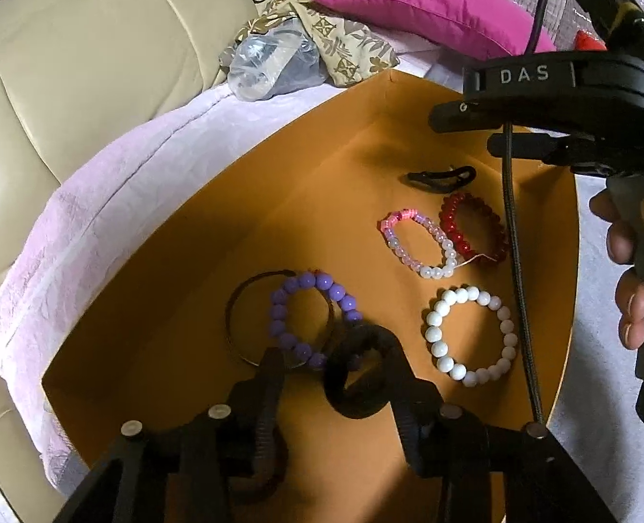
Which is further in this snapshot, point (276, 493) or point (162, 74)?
point (162, 74)

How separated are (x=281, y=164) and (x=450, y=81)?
33.6cm

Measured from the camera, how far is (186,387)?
0.141 metres

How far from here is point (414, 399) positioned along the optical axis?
0.081 metres

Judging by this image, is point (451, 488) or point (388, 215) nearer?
point (451, 488)

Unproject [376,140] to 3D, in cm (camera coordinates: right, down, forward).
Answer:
(5.1, -11.6, 26.5)

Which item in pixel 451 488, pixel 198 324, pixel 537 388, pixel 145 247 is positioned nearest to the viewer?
pixel 451 488

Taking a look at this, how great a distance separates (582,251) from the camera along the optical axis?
0.697 ft

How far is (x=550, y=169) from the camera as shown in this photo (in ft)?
0.693

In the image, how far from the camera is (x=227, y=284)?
0.176 meters

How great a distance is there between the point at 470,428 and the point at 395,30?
504 mm

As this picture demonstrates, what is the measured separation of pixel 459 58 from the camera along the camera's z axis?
349 millimetres

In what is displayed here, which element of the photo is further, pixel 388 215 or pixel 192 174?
pixel 192 174

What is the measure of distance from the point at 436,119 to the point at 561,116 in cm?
8.5

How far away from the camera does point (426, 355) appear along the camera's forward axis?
0.154m

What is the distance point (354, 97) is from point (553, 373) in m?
0.240

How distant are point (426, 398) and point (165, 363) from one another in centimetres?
14.1

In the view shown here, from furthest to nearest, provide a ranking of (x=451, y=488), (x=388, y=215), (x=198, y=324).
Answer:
(x=388, y=215) > (x=198, y=324) > (x=451, y=488)

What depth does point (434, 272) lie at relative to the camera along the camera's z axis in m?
0.178

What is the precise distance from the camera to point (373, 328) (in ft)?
0.469

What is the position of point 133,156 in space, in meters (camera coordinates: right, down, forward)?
(-0.205, -0.117, 0.263)

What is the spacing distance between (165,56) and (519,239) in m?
0.449

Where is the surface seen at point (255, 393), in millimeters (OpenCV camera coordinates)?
(-21, 41, 86)
